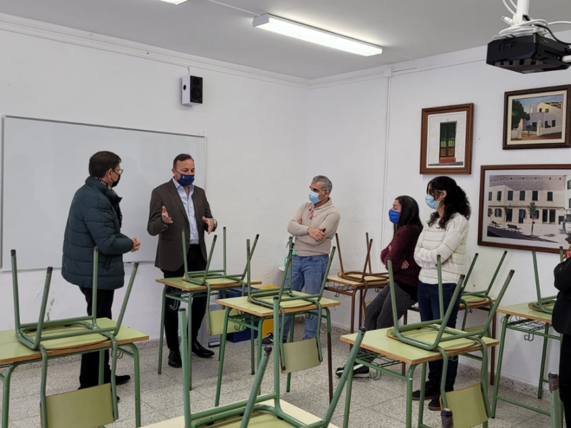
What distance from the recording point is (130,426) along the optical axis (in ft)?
10.2

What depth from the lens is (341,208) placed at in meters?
5.42

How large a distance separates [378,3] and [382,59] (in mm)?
1397

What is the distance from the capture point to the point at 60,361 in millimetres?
4268

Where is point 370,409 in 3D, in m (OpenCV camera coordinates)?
(0.54, 1.25, 3.50)

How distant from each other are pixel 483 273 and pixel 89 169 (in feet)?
9.68

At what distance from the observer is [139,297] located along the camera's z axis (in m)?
4.65

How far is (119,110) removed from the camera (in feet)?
14.6

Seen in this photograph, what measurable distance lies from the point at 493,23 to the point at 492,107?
74 centimetres

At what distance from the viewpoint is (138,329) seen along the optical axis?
15.2 feet

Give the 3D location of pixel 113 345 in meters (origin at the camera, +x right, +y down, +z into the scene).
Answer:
(-0.73, 0.56, 2.36)

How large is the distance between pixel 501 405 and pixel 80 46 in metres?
4.00

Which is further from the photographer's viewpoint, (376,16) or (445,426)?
(376,16)

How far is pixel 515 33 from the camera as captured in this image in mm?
2134

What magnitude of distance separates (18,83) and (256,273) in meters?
2.69

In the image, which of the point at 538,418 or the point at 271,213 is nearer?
the point at 538,418

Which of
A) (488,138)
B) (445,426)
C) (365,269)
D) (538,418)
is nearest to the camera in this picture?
(445,426)

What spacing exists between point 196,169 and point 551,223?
115 inches

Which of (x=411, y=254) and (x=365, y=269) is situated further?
(x=365, y=269)

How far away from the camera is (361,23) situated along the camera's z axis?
150 inches

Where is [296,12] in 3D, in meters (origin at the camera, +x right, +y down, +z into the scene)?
(0.07, -1.34, 3.64)

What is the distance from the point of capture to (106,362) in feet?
10.6

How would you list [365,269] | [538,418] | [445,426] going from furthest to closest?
1. [365,269]
2. [538,418]
3. [445,426]
